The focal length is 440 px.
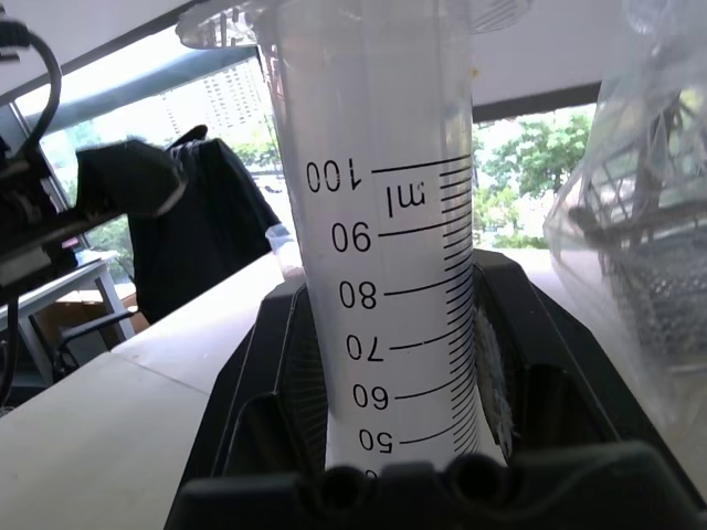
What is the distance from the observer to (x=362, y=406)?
8.4 cm

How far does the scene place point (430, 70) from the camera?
0.221ft

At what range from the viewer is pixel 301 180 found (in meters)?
0.074

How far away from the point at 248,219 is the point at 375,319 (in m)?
0.973

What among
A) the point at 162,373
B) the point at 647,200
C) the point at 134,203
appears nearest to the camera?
the point at 134,203

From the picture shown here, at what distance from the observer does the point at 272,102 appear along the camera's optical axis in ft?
0.247

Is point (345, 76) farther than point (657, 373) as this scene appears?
No

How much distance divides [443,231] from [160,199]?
0.155 m

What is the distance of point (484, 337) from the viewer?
8.2cm

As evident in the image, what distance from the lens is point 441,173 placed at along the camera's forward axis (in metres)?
0.070

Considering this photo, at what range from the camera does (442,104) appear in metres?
0.069

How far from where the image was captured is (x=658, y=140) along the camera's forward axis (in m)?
0.278

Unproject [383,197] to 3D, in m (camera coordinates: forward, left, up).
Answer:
(0.069, -0.005, 0.011)

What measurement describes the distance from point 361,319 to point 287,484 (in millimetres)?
30

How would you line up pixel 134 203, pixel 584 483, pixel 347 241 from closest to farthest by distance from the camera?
pixel 584 483
pixel 347 241
pixel 134 203

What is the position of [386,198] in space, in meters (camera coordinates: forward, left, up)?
(0.069, -0.006, 0.011)

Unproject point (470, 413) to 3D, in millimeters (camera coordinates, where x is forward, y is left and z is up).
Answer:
(91, -25, -31)

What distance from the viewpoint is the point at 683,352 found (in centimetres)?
30.3

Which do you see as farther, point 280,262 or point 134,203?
point 280,262

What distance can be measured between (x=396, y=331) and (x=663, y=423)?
305 mm

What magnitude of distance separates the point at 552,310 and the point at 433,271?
20 millimetres

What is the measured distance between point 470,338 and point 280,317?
0.121ft
